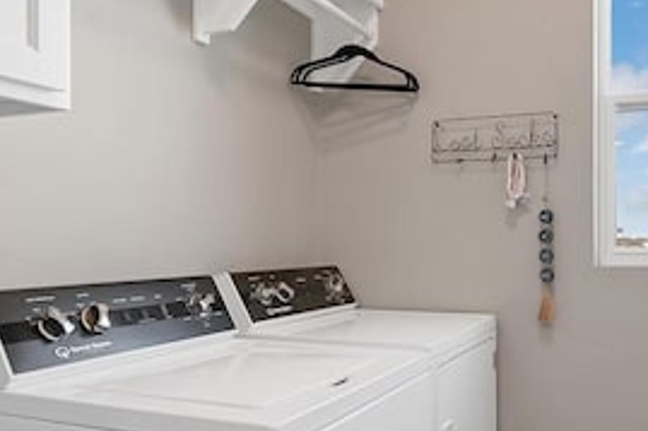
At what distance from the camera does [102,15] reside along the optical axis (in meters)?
1.79

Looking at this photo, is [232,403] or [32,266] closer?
[232,403]

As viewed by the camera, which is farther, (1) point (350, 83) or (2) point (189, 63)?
(1) point (350, 83)

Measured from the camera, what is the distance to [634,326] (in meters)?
2.06

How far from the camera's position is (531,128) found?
2264mm

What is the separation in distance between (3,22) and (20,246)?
1.94ft

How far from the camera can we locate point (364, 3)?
2.53 m

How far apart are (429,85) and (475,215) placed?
0.54 meters

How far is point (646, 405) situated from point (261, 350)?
52.9 inches

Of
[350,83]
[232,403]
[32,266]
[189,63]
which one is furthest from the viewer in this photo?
[350,83]

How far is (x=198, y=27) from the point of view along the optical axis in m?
2.06

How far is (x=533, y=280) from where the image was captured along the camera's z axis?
222 centimetres

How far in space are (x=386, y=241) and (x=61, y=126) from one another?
1.26 m

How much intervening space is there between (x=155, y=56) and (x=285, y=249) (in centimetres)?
84

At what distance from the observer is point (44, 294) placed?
1.39m

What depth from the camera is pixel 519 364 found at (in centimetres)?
224

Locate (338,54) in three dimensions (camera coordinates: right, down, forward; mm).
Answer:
(75, -581, 2398)

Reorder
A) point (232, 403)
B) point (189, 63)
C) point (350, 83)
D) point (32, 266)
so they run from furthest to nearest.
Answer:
point (350, 83) → point (189, 63) → point (32, 266) → point (232, 403)

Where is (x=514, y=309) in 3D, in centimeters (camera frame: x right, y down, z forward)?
(71, 35, 226)

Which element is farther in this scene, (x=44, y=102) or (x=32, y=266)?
(x=32, y=266)

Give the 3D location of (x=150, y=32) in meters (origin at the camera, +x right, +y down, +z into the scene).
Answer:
(-0.46, -0.51, 1.93)

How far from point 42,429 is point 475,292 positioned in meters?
1.56

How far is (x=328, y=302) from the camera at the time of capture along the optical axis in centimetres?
233
